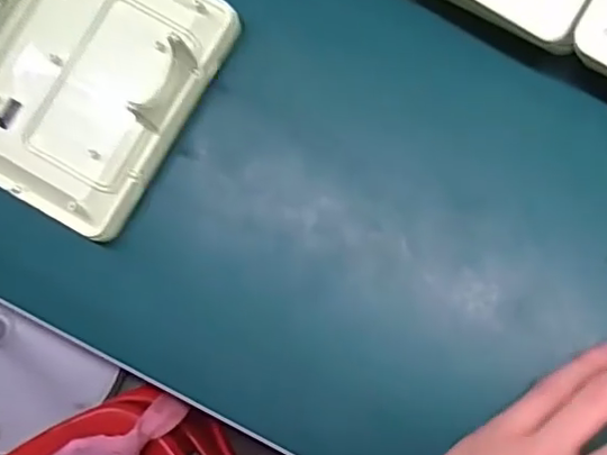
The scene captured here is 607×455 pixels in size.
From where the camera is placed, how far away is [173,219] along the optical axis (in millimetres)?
342

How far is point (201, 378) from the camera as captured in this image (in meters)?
0.321

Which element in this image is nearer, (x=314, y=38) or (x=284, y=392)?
(x=284, y=392)

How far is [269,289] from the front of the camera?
0.328 meters

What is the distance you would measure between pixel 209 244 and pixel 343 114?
3.68 inches

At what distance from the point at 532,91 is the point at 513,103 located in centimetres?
1.1

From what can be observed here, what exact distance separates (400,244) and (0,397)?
3.242 ft

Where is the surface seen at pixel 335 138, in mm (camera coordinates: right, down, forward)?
(18, -43, 337)

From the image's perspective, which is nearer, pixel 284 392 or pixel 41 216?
pixel 284 392

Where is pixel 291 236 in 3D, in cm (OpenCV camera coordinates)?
(-0.4, 0.6, 33.3)

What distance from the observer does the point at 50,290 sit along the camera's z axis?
345mm

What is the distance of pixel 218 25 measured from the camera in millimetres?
353

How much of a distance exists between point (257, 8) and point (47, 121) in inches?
4.58

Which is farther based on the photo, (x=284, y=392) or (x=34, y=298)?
(x=34, y=298)

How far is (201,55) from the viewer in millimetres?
349

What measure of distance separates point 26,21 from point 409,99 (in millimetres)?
191

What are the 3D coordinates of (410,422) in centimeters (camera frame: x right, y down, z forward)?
(5.2, 9.6, 30.5)

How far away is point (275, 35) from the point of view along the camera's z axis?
35.5 centimetres

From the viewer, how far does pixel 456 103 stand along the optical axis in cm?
32.6

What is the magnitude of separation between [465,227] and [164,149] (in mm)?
154

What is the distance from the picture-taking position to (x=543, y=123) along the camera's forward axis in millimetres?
315
